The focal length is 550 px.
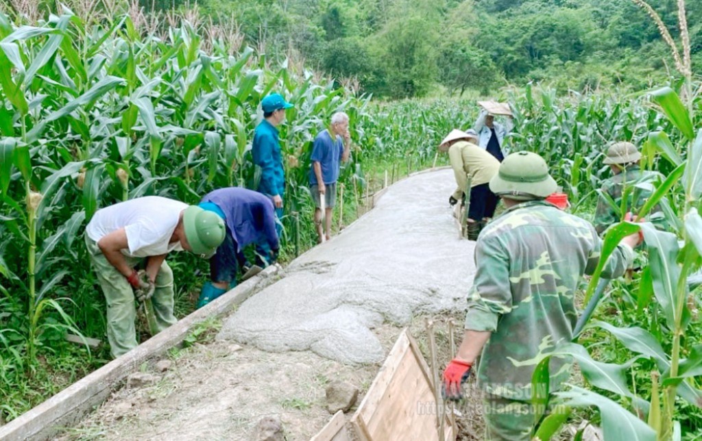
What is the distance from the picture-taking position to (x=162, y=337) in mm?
3600

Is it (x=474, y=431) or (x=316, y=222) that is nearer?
(x=474, y=431)

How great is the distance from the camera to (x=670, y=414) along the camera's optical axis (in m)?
1.52

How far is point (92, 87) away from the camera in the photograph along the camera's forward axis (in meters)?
3.60

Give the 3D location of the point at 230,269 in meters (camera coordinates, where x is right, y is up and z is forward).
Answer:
(-1.00, -0.40, 4.52)

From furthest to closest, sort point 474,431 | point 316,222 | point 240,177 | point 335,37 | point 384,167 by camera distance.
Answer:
point 335,37, point 384,167, point 316,222, point 240,177, point 474,431

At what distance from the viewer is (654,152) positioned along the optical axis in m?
2.38

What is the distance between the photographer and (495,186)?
2381 mm

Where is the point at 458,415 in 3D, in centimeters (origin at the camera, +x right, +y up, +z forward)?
(70, -126, 356)

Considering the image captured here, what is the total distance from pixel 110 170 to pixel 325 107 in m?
4.01

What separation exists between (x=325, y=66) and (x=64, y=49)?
33994 millimetres

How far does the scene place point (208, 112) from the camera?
15.8 ft

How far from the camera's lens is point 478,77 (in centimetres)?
4094

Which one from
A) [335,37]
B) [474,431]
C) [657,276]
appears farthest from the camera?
[335,37]

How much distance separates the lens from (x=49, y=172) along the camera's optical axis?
3594mm

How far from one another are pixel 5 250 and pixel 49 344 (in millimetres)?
657

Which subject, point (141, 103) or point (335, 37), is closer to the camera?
point (141, 103)

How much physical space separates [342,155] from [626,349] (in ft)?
14.6

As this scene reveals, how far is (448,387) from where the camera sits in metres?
2.24

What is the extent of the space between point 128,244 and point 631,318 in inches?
122

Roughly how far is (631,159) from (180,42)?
3938 mm

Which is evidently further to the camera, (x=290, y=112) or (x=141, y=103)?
(x=290, y=112)

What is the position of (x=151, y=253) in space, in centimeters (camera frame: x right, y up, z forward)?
(-130, -21, 358)
